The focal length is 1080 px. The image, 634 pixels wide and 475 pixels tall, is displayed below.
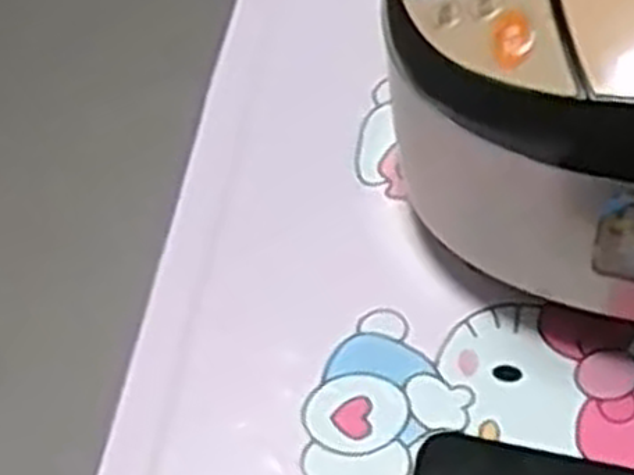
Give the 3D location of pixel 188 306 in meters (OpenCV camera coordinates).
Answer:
(-0.071, 0.038, 0.597)

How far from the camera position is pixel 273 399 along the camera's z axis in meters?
0.573

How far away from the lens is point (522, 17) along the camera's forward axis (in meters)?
0.471

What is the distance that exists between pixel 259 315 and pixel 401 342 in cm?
8.0

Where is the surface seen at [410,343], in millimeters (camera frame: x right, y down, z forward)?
(52, 59, 596)

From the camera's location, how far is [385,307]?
0.606 metres

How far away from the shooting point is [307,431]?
0.571 m

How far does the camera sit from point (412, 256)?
0.625 metres

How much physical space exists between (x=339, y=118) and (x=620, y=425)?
0.255m

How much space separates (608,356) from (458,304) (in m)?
0.087

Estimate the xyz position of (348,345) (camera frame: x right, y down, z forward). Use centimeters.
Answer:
(1.7, 6.0, 59.4)

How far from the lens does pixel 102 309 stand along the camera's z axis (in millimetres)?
1537

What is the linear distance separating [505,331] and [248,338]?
143 millimetres

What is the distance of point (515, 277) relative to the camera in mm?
581

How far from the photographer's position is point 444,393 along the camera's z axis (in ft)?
1.888

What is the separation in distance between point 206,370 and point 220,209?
0.103m

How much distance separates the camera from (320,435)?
569mm
